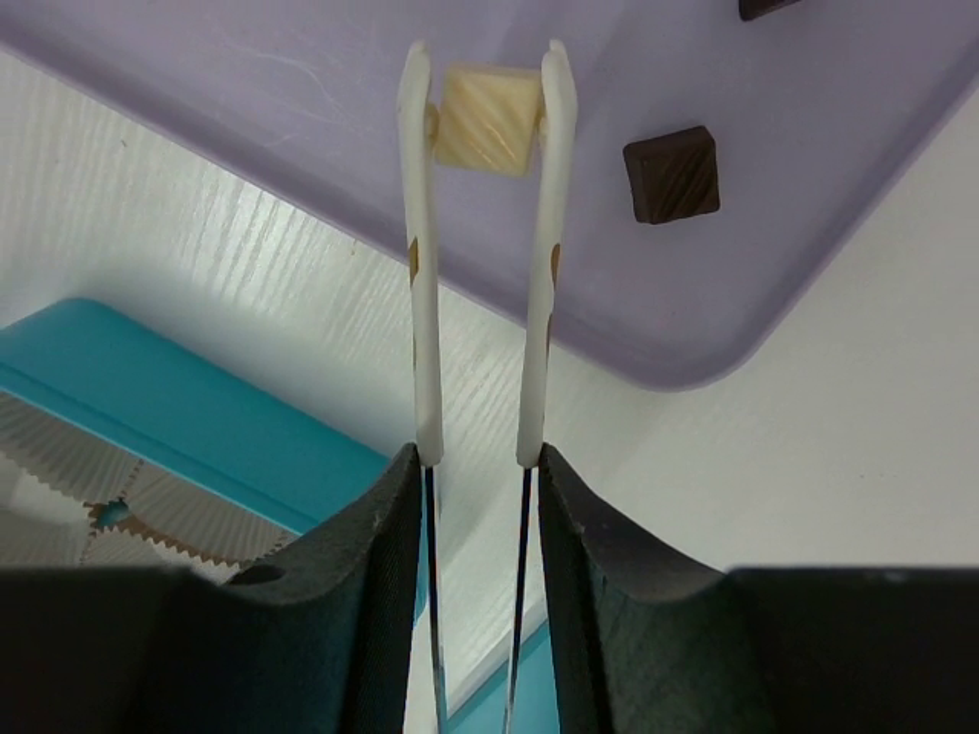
Determine whether the dark square @ <672, 173> is narrower than 2 inches. Return JSON.
Answer:
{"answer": true}
Which is closest to the camera between the cream square chocolate @ <487, 116> and the dark square @ <672, 173>? Return JSON.
Answer:
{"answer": "cream square chocolate"}
Before I do anything, I need to know how wide the cream square chocolate @ <487, 116> is. Measure in inches. Return JSON.
Answer:
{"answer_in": 1.0}
